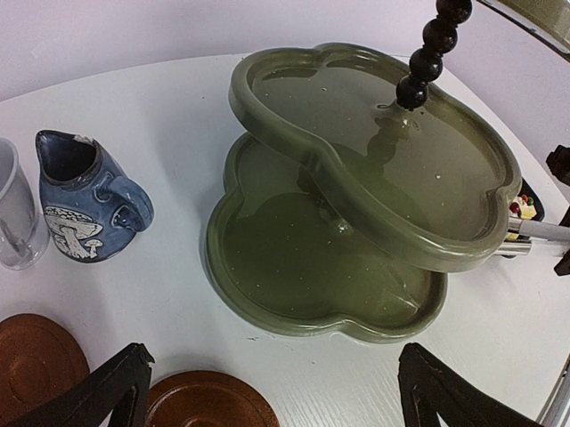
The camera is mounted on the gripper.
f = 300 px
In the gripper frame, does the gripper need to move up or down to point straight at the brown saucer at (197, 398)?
Shift down.
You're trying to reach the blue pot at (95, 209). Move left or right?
Hmm, left.
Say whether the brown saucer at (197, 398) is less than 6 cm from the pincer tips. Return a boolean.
False
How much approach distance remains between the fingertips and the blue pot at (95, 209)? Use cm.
Close to 12.0 cm.
